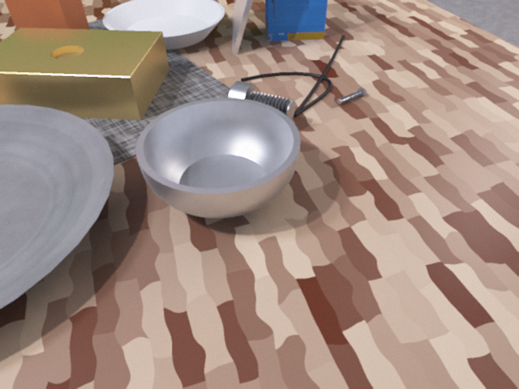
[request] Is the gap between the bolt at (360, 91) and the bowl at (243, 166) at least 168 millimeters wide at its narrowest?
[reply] No
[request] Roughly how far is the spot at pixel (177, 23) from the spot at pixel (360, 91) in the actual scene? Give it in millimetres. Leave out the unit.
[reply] 269
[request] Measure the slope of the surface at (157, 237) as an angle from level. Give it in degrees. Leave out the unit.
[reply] 0
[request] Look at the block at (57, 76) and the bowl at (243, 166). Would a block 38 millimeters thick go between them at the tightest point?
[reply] Yes
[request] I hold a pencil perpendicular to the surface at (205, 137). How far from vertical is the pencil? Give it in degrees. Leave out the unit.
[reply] 54
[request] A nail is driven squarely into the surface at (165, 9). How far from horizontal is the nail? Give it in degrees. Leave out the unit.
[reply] 43
